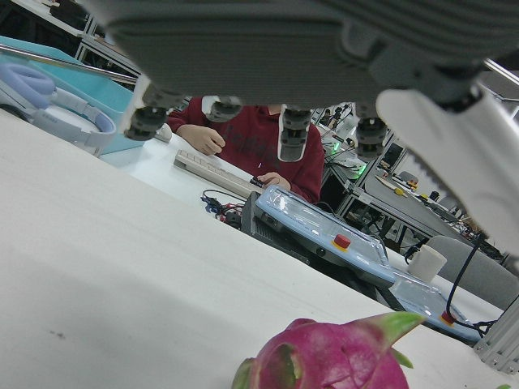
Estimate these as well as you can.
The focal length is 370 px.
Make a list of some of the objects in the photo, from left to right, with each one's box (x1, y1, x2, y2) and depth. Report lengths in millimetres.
- light blue plastic bin: [0, 36, 144, 154]; 927 mm
- white headphones: [0, 63, 117, 149]; 525 mm
- white keyboard: [175, 150, 263, 199]; 944 mm
- pink dragon fruit: [232, 312, 423, 389]; 232 mm
- white mug: [407, 245, 447, 283]; 1127 mm
- gray chair: [427, 236, 519, 310]; 1422 mm

